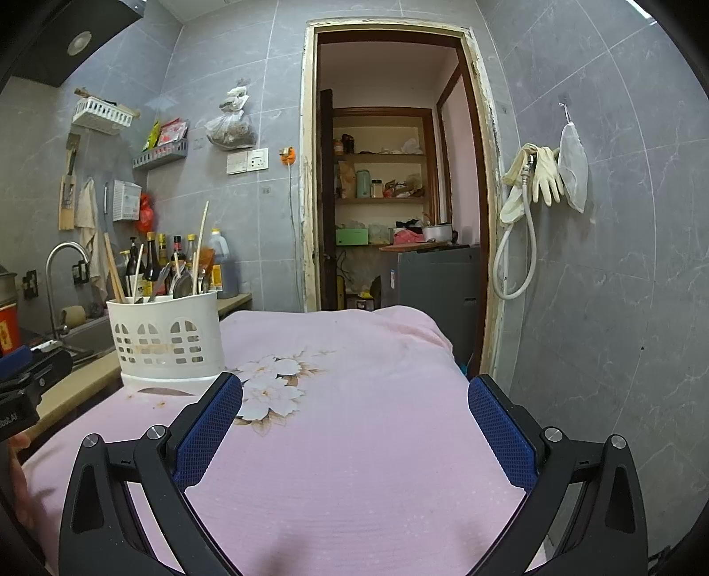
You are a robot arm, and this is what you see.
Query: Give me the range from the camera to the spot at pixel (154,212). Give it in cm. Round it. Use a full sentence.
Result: The z-distance from the camera to the spot at pixel (154,212) is 93 cm.
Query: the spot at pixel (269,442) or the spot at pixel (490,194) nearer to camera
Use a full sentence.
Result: Of the spot at pixel (269,442) and the spot at pixel (490,194), the lower depth value goes to the spot at pixel (269,442).
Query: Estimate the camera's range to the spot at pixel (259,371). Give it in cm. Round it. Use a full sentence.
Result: The spot at pixel (259,371) lies at roughly 37 cm from the camera.
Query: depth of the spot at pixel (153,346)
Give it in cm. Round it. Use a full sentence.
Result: Relative to the camera, the spot at pixel (153,346) sits at a depth of 28 cm.
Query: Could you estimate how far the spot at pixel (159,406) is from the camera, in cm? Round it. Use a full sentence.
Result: From where the picture was taken, the spot at pixel (159,406) is about 26 cm away.
